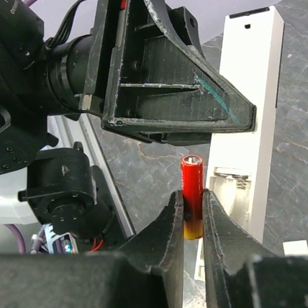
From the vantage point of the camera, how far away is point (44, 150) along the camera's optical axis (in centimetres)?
39.0

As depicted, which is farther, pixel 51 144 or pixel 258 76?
pixel 51 144

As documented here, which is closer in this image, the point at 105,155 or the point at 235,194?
the point at 235,194

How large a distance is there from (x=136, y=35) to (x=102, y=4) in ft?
0.11

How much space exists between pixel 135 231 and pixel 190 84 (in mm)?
322

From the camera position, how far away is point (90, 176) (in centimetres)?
39.6

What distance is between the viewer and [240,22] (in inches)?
6.65

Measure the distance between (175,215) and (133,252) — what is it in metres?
0.03

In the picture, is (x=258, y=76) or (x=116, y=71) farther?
(x=116, y=71)

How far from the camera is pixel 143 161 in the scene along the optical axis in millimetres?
519

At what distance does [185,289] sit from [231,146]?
28.0cm

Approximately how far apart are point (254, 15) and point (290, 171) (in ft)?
0.99

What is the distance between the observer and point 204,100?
0.17m

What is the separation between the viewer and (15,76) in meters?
0.24

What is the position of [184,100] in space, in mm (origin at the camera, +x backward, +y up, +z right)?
(-177, 30, 17)

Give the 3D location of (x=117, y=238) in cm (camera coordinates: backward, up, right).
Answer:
(-44.6, -11.9, -5.0)

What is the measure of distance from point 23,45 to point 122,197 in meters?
0.30

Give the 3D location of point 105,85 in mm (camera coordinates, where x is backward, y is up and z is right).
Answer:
(-199, 42, -29)

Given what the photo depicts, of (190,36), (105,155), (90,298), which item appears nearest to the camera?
(90,298)

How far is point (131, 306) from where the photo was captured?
4.4 cm

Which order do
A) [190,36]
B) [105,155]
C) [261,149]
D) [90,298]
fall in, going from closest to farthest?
[90,298] → [261,149] → [190,36] → [105,155]

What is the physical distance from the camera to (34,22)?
0.23 metres

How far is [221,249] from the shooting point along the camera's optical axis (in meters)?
0.08
